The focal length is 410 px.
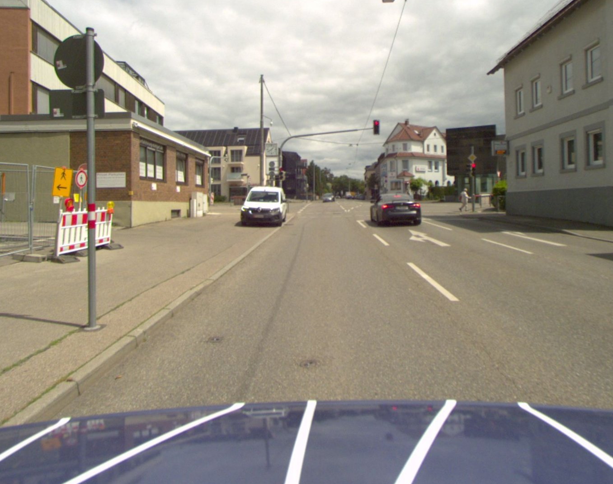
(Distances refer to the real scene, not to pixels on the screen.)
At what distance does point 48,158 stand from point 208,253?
9955mm

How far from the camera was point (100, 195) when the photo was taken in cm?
1642

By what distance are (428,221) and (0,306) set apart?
1713 cm

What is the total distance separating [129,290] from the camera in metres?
6.95

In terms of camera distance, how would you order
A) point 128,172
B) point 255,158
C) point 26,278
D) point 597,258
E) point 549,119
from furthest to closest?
point 255,158, point 549,119, point 128,172, point 597,258, point 26,278

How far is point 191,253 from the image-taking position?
11.1 m

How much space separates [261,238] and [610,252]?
10.2 meters

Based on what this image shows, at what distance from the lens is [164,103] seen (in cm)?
4118

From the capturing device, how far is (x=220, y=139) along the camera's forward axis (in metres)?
68.7

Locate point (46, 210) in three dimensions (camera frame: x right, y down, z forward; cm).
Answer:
(-1041, -134, 1666)

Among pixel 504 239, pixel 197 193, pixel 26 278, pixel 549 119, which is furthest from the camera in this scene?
pixel 197 193

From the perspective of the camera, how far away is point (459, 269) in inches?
327

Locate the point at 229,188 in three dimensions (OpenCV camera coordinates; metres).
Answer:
(-12.46, -8.97, 66.43)

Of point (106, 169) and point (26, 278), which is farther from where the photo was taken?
point (106, 169)

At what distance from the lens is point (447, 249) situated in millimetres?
11019

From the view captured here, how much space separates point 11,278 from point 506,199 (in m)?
25.4

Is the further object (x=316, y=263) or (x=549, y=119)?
(x=549, y=119)

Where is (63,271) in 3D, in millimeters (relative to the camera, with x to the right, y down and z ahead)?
(-5026, 565, 8725)

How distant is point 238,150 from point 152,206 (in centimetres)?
4967

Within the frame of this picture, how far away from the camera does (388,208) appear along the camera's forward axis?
676 inches

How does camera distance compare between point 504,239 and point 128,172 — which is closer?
point 504,239

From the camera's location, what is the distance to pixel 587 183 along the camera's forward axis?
15315mm

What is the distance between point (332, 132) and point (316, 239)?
14.6 metres
